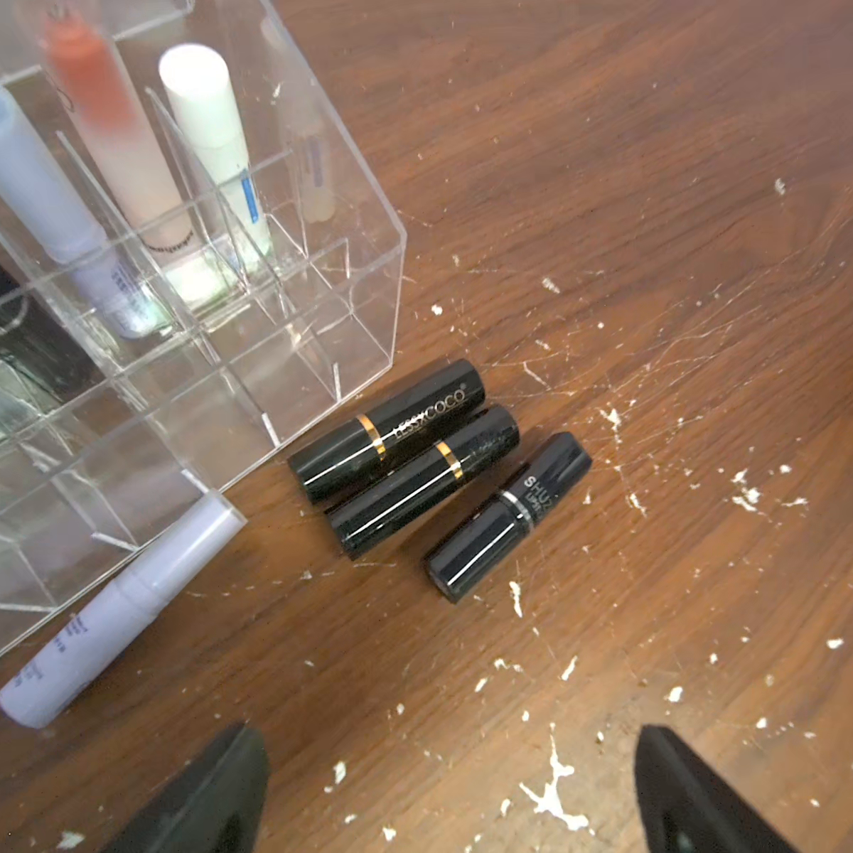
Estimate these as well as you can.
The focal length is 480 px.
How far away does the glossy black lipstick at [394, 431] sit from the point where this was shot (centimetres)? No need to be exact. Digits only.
19
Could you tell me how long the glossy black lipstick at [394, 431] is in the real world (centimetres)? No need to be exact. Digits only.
8
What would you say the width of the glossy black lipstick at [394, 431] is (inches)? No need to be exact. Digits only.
1
